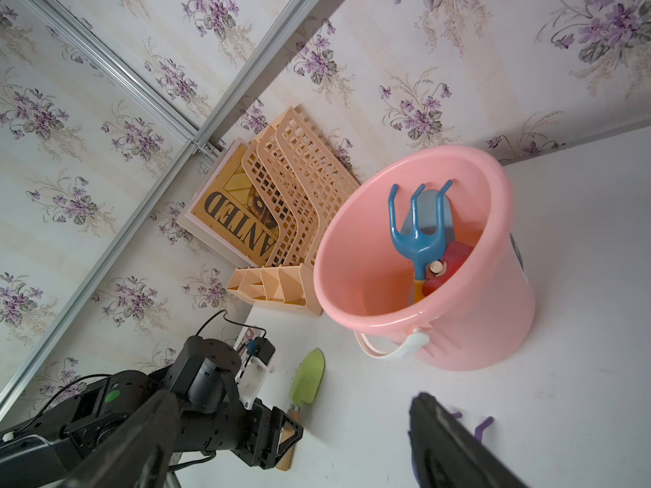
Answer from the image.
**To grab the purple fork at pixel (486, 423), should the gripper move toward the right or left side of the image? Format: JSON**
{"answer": "right"}

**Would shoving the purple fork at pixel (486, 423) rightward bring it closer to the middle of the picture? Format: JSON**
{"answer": "no"}

